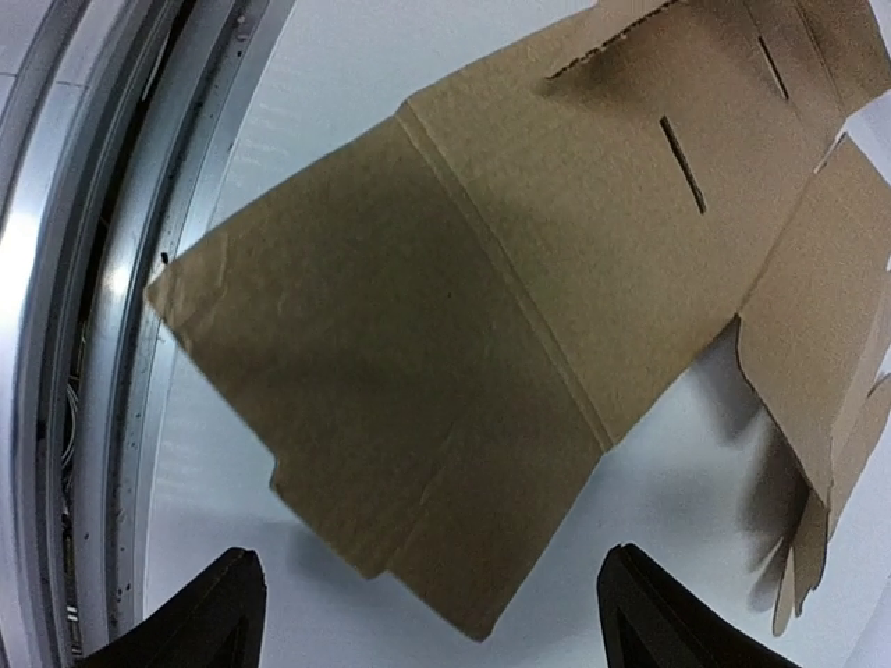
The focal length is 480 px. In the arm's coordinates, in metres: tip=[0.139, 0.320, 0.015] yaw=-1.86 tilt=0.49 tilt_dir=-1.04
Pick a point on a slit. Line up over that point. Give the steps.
Slit: at (663, 121)
Where the gripper would land: (401, 530)
Offset right in the picture ~ 0.076 m
Offset up in the picture ~ 0.108 m
Picture right, in the arm's axes = (cos(yaw), sin(yaw)) = (cos(-1.86), sin(-1.86)) = (-0.285, -0.958)
Picture up, in the arm's axes = (-sin(yaw), cos(yaw)) = (0.958, -0.285)
Move = offset right * picture right + offset up * picture up = 0.076 * (-0.285, -0.958) + 0.108 * (0.958, -0.285) = (0.082, -0.104) m
New position = tip + move = (0.139, 0.320) + (0.082, -0.104) = (0.221, 0.216) m
Length of the move = sqrt(0.082**2 + (-0.104)**2) = 0.132 m
Already lined up (within 0.02 m)? 0.132 >= 0.02, so no
